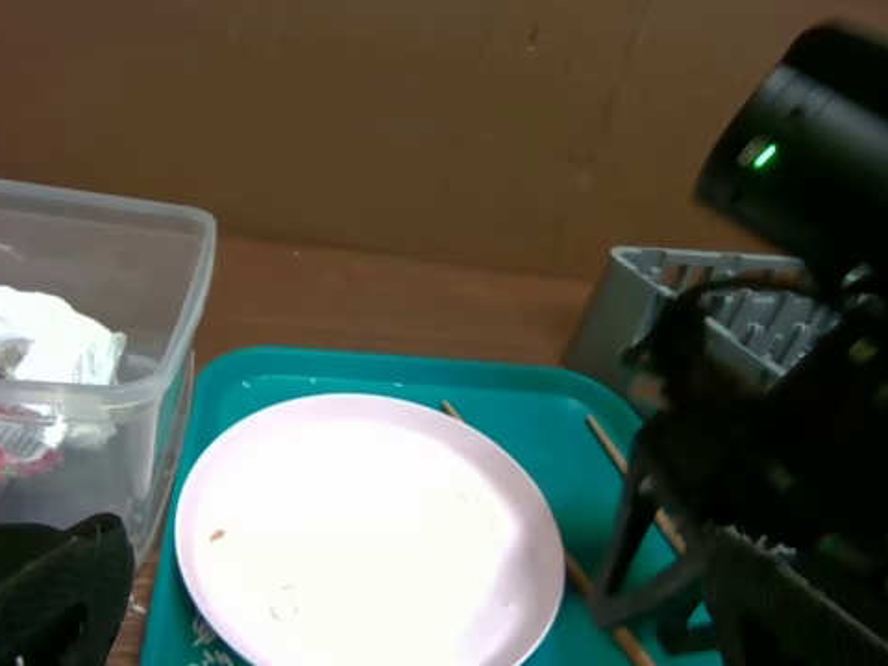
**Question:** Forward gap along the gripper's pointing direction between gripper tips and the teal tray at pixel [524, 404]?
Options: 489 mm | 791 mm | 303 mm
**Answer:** 303 mm

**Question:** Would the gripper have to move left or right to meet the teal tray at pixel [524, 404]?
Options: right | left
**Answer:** right

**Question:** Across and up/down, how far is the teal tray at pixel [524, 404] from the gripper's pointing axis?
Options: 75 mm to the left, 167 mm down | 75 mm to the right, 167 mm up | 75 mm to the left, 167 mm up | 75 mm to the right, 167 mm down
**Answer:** 75 mm to the right, 167 mm down

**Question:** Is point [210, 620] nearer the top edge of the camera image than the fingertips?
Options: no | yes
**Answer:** no

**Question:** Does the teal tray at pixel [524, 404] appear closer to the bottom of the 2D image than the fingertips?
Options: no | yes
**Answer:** no

